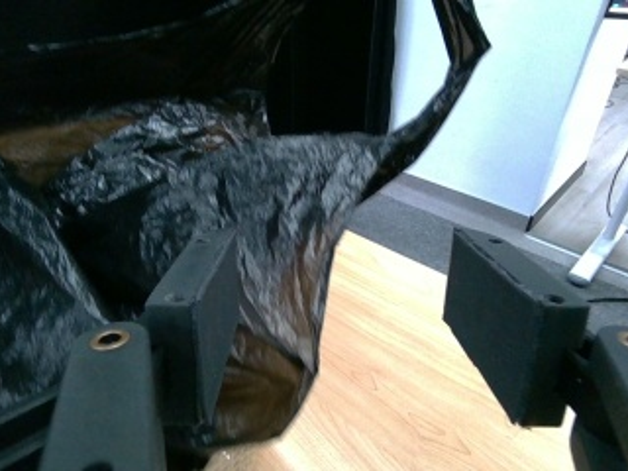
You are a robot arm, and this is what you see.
Looking at this photo, what's the depth of the surface at x=544, y=205 in feet?

Around 6.2 ft

Which has the lower depth value, the surface at x=389, y=214 or the surface at x=354, y=120?

The surface at x=354, y=120

distance from camera to the surface at x=397, y=424 in feet?

Around 1.3 ft

